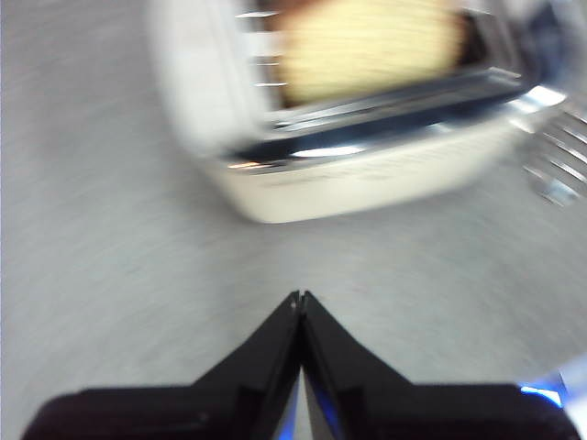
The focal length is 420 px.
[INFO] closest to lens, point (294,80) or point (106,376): point (294,80)
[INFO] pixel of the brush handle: brush handle not found
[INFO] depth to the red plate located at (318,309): not found
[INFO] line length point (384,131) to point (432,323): 22.6 cm
